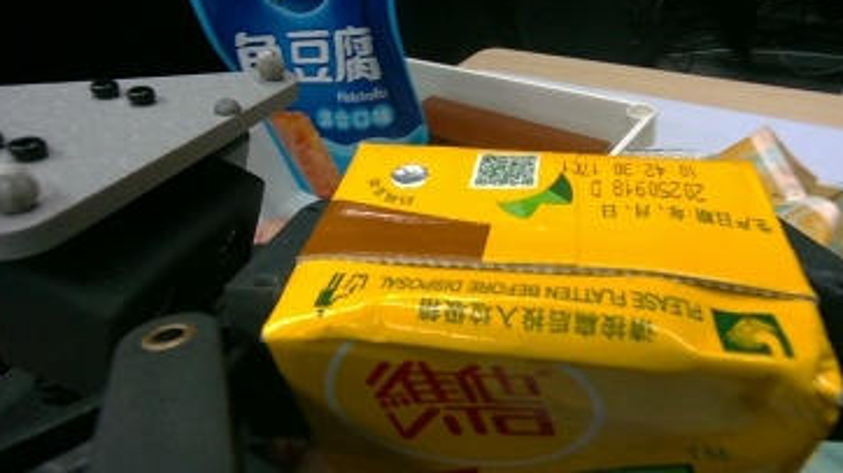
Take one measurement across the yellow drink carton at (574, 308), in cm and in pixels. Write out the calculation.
Actual span ~ 6.9 cm
Edge pixels: (273, 308), (818, 308)
Span in pixels = 818 - 273 = 545 px
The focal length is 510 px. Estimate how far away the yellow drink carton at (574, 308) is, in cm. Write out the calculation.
Distance from the camera = focal length * actual span / span in pixels = 510 * 6.9 / 545 = 6.5 cm
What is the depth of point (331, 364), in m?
0.064
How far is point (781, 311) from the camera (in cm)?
6.3
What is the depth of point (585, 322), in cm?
6.1
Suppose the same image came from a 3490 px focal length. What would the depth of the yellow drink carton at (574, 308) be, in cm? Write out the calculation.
Distance from the camera = focal length * actual span / span in pixels = 3490 * 6.9 / 545 = 44.2 cm
